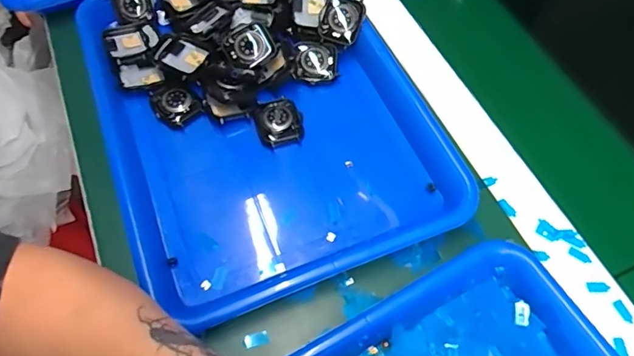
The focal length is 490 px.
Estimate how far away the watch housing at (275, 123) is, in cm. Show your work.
Opposite edges: (255, 127), (301, 116)
True size ≈ 4.1 cm
Apparent size = √((301 − 255)² + (127 − 116)²) = 47 px
Depth = focal length × true size ÷ apparent size = 490 × 4.1 ÷ 47 = 42.7 cm
